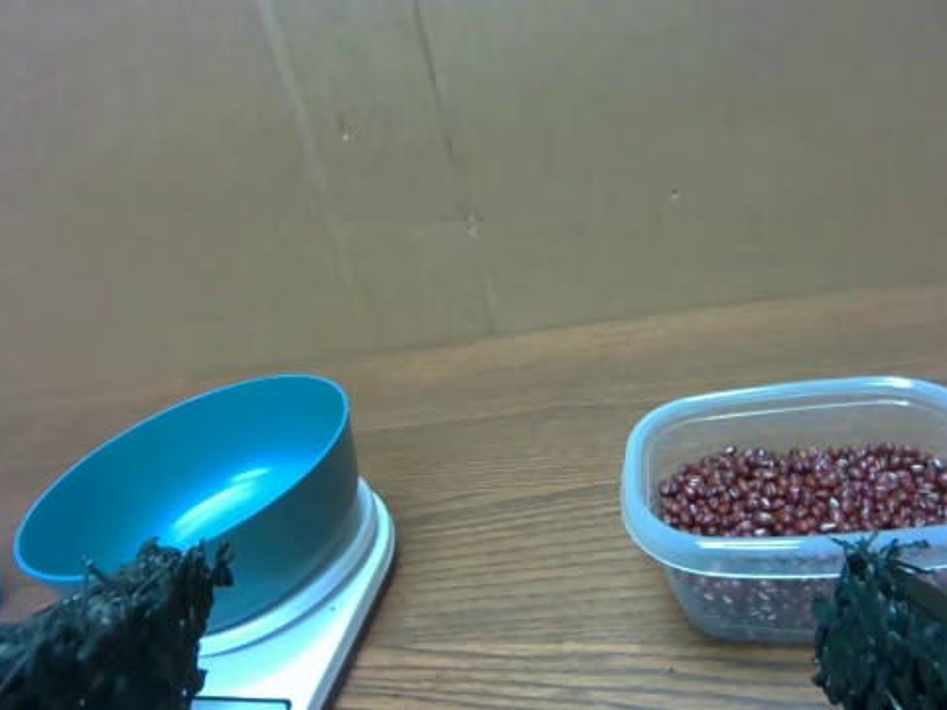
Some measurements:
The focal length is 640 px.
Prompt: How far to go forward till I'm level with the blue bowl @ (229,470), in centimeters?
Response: 26.9

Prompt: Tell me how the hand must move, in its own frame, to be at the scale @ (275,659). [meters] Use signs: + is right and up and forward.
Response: (-0.121, -0.189, 0.143)

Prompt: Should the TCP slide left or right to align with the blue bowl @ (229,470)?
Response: left

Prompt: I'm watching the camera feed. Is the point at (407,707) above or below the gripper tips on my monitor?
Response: below

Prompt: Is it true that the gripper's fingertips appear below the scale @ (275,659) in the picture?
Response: no

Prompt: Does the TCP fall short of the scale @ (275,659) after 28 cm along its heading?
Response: no

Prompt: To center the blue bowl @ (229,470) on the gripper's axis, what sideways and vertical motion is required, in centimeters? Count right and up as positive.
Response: (-19.2, -16.9)

